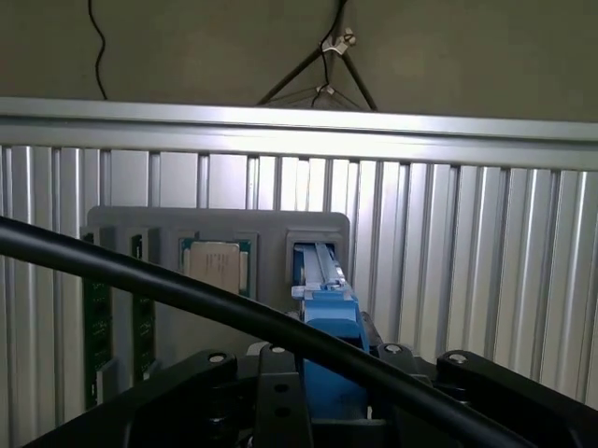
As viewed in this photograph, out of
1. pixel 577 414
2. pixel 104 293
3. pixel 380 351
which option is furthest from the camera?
pixel 104 293

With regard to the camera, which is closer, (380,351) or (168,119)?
(380,351)

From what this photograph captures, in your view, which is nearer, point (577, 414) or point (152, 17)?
point (577, 414)

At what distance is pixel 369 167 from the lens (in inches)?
11.50

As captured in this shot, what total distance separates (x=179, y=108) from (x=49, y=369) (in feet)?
0.800

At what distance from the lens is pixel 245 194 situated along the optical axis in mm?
292

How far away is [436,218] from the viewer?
11.61 inches

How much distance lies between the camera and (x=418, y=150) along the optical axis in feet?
0.954

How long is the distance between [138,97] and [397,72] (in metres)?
0.804

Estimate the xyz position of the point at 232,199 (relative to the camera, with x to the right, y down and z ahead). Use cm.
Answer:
(-5.3, -2.3, 29.2)

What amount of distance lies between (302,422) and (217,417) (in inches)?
1.42

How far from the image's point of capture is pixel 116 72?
111.7cm

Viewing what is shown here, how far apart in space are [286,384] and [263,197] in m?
0.216

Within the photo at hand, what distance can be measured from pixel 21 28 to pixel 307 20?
2.885 ft

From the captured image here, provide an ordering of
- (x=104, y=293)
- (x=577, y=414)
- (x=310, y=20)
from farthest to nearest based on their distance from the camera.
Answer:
1. (x=310, y=20)
2. (x=104, y=293)
3. (x=577, y=414)

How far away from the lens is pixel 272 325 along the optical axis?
80 mm

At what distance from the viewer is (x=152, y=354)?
0.959 ft

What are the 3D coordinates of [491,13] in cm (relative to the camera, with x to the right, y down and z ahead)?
(60.4, -67.5, 114.2)

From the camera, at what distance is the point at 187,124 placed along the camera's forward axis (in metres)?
0.290

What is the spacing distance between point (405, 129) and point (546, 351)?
218 mm

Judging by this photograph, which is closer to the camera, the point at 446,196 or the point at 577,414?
the point at 577,414

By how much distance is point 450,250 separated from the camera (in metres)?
0.297

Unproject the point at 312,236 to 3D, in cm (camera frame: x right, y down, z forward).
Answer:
(1.0, 0.6, 27.0)
